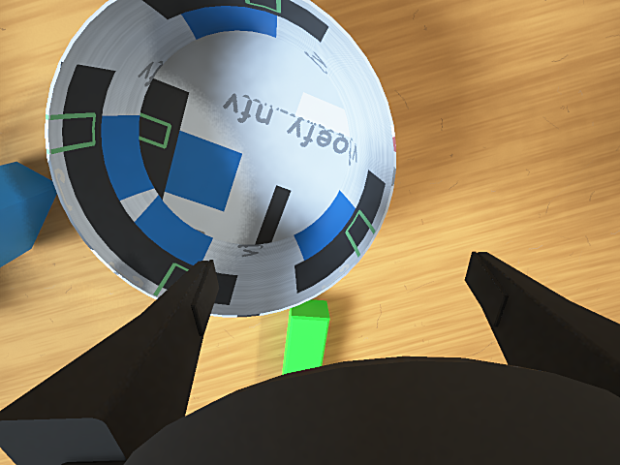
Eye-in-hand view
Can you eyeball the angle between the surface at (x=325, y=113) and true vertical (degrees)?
90
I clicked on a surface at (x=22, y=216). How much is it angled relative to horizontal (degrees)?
90
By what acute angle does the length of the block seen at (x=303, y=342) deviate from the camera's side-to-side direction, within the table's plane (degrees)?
83
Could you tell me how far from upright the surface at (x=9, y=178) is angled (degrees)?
0
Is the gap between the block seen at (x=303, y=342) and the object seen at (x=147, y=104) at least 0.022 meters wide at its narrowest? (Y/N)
Y.
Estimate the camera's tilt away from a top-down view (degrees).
22
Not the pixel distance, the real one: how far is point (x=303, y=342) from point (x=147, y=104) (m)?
0.163
